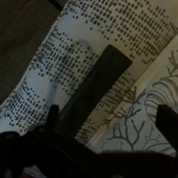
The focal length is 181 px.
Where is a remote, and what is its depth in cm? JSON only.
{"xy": [97, 81], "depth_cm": 32.3}
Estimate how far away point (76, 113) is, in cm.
34.3
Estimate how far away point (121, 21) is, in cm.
30.5
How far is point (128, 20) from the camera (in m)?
0.31
